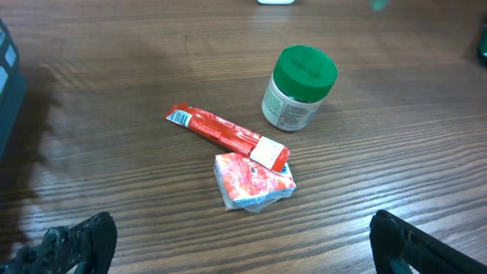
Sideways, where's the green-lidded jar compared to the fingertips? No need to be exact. Right 6 cm
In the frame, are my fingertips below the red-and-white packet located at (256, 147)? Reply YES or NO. YES
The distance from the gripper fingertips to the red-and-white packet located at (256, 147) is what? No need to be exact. 16 cm
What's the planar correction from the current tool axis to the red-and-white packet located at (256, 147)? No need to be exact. Right 1 cm / down 5 cm
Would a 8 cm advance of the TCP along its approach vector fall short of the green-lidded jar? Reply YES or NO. YES
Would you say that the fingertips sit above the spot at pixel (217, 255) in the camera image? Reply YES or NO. YES
